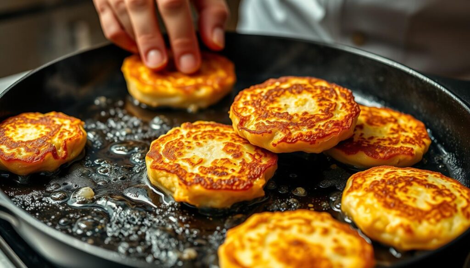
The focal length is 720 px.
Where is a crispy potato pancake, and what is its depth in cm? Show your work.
Position in the image: (209, 165)
Opposite edges: (145, 157), (273, 173)
Size in the image = √((273 - 145)² + (173 - 157)²) = 129 px
Real size ≈ 7.9 cm
Depth = focal length · real size / size in the image = 720 · 7.9 / 129 = 44.1 cm
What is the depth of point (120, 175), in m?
0.465
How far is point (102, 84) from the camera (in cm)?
58.6
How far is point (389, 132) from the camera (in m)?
0.488
